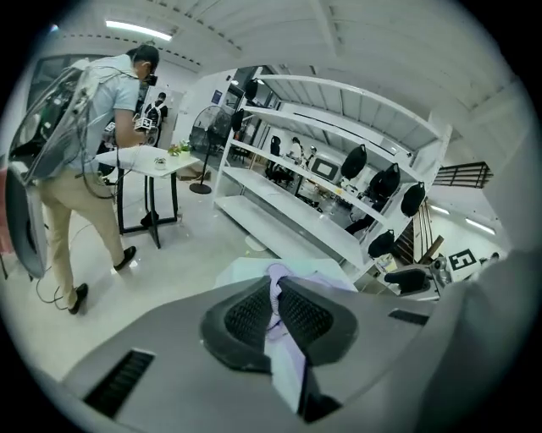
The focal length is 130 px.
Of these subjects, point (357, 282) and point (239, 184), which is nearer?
point (357, 282)

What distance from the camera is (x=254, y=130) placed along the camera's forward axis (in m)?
5.362

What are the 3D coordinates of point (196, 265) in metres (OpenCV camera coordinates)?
(-0.662, 0.448, 0.987)

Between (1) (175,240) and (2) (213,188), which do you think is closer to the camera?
(1) (175,240)

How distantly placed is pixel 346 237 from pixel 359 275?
46.1cm

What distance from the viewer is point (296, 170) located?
105.8 cm

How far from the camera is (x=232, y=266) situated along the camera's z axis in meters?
0.440

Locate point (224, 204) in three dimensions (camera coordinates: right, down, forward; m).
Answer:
(-0.648, -0.157, 1.722)

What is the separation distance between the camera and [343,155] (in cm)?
131.5

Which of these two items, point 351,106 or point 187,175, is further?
point 187,175

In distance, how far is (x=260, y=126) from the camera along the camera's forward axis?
213.93 inches

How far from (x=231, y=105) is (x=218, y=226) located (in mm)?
5000

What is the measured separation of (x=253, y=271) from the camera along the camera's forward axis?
1.491 ft

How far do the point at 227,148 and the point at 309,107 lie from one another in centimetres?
123.5

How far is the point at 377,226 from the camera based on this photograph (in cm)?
117.9

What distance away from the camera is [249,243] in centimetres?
149.2

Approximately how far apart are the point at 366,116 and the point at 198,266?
2.190 meters
